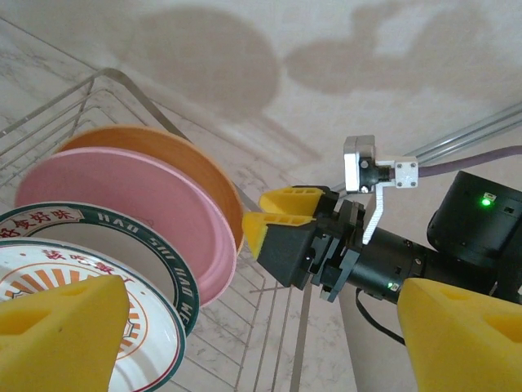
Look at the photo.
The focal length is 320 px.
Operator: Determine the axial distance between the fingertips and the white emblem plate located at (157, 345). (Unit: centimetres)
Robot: Approximately 9 cm.
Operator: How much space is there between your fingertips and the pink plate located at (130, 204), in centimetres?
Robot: About 21 cm from the pink plate located at (130, 204).
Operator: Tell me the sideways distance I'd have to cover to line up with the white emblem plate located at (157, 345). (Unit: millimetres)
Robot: 84 mm to the left, roughly.
